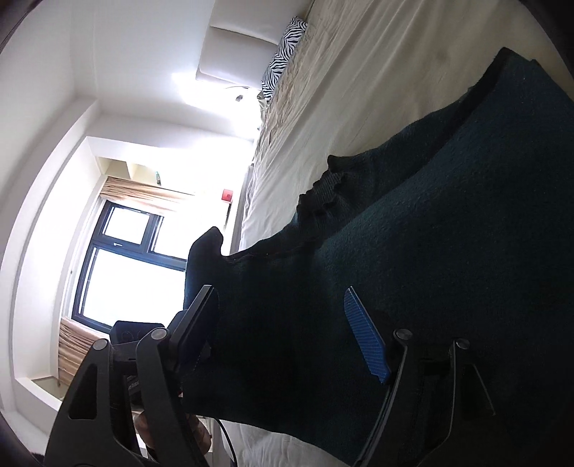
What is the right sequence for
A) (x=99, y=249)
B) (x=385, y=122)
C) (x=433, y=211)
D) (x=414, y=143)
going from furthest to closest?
(x=99, y=249) > (x=385, y=122) > (x=414, y=143) > (x=433, y=211)

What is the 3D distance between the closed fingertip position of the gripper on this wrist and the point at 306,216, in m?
0.18

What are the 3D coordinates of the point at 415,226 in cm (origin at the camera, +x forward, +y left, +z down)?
(13.1, -9.0, -0.3)

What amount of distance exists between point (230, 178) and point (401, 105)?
2304 mm

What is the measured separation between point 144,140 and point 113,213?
1269mm

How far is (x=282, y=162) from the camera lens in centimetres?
59.8

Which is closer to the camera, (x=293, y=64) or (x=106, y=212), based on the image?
(x=293, y=64)

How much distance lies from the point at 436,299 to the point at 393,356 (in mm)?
65

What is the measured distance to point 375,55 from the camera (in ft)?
0.75

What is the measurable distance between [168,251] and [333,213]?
8.731 ft

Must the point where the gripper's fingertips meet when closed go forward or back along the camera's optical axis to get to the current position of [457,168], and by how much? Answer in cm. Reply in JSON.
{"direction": "back", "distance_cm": 2.5}

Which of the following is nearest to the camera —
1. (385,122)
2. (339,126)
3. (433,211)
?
(433,211)

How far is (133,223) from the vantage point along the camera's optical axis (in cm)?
243.0

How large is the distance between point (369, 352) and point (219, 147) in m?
2.32

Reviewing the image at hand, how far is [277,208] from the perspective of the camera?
53.5 cm

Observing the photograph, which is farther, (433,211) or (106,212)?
(106,212)

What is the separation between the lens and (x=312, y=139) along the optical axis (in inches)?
16.30

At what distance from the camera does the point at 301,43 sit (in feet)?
2.77

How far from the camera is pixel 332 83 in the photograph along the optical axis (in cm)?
36.9

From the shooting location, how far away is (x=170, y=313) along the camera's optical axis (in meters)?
2.22

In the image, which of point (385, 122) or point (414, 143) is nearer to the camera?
point (414, 143)

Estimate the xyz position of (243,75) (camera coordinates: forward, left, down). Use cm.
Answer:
(133.5, 29.0, -116.6)

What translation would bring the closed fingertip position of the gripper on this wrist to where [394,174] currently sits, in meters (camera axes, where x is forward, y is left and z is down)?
(0.042, -0.097, -0.086)

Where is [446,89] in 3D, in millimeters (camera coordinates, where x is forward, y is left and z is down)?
(122, -143, -124)

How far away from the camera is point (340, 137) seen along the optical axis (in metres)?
0.30

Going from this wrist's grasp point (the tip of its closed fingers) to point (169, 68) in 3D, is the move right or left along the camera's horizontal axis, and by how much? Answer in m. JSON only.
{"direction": "left", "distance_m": 0.998}

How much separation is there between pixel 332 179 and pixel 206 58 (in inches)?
67.35
